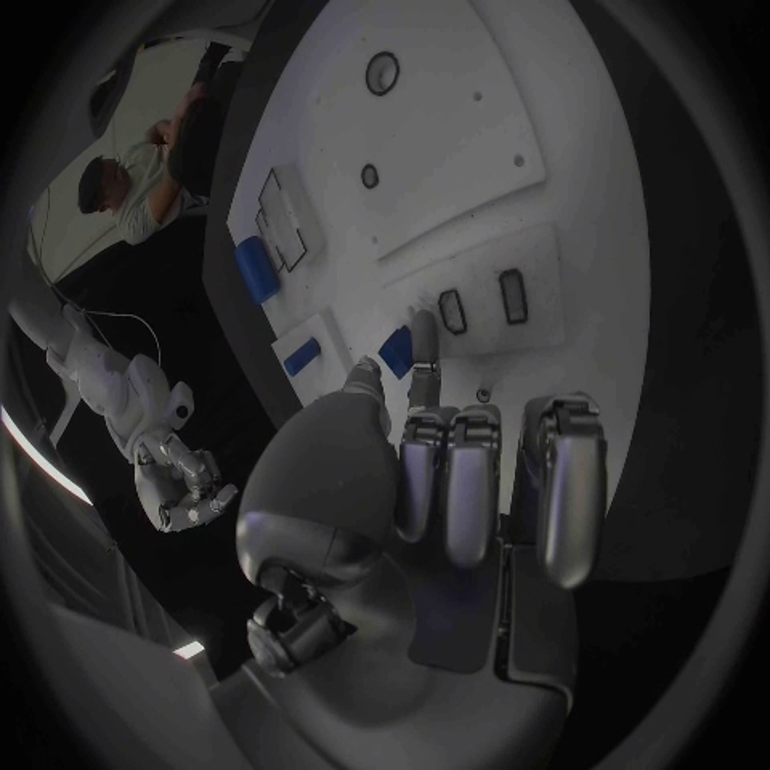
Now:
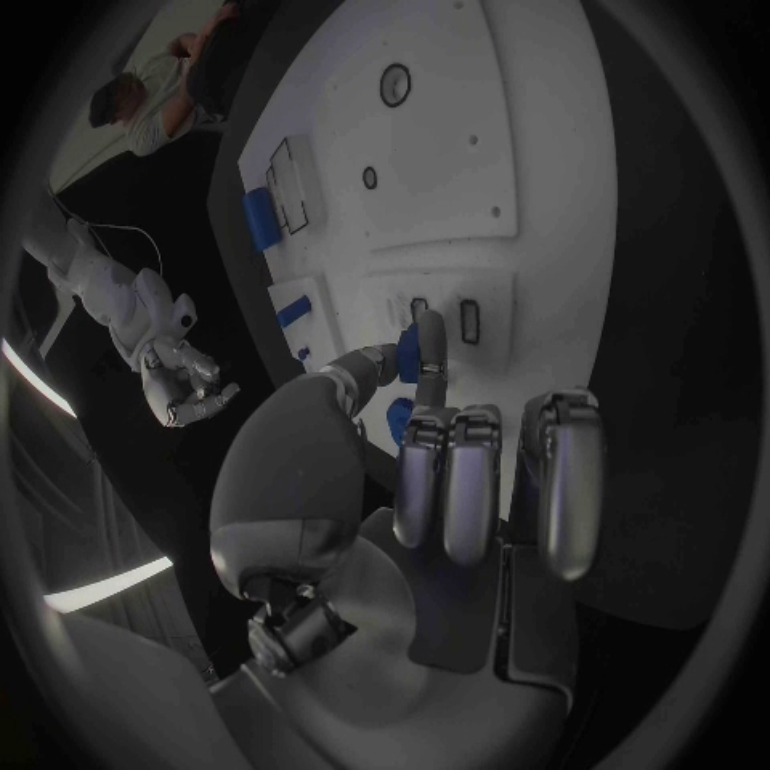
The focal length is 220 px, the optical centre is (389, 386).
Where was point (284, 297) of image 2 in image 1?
[289, 345]
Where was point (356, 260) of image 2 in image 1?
[366, 278]
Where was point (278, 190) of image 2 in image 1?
[270, 231]
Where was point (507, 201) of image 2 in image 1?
[528, 144]
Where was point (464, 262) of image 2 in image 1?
[492, 232]
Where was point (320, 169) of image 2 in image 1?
[311, 193]
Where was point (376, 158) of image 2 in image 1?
[372, 153]
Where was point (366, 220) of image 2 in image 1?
[372, 224]
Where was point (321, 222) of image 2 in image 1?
[320, 249]
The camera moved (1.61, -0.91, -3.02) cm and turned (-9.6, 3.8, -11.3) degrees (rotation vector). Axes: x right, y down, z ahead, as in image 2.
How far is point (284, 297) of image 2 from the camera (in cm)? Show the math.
In image 1: (289, 345)
Lens distortion: too large to triangulate
Depth by eye: about 27.7 cm
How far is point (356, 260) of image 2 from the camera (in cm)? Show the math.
In image 1: (366, 278)
Lens distortion: too large to triangulate
Depth by eye: about 17.8 cm
